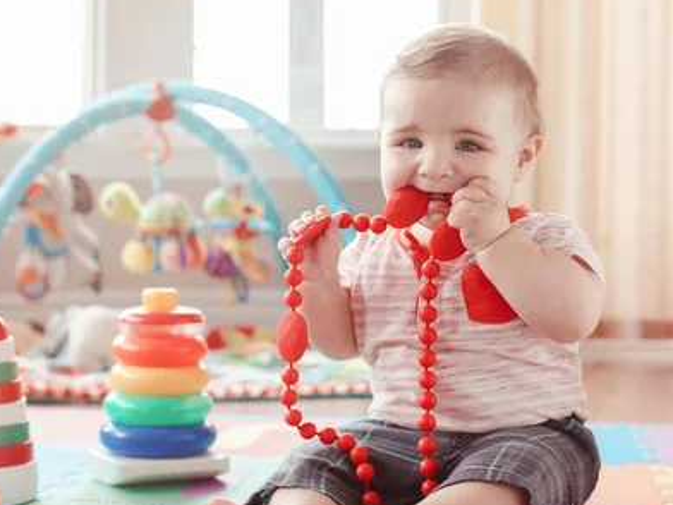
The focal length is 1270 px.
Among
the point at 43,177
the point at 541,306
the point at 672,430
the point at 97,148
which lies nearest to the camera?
the point at 541,306

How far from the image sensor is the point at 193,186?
2.91 meters

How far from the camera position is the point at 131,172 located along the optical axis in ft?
9.46

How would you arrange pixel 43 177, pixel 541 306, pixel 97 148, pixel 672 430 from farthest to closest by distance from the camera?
pixel 97 148 → pixel 43 177 → pixel 672 430 → pixel 541 306

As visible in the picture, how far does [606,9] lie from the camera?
106 inches

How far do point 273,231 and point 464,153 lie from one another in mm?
1470

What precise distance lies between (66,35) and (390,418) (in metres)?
2.04

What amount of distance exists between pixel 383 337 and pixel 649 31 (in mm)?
1655

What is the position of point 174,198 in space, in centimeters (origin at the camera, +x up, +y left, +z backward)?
(11, 32, -250)

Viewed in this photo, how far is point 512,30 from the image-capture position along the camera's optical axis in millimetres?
2675

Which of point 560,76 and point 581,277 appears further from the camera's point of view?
point 560,76

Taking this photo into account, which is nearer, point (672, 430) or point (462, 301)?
point (462, 301)

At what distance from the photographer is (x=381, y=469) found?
1.18m

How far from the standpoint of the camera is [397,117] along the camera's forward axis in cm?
114

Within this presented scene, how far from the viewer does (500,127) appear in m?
1.15

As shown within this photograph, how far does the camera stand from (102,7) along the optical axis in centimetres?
292

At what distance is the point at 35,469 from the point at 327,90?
1.80 meters

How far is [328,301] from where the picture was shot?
47.8 inches

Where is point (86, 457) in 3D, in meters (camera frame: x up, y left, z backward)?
(-0.26, 0.31, -1.57)

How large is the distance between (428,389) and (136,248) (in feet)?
4.71

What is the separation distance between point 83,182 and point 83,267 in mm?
395

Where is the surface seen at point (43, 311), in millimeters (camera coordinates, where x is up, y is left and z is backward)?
(-134, 661, -2853)

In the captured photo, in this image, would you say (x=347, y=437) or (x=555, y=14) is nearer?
(x=347, y=437)
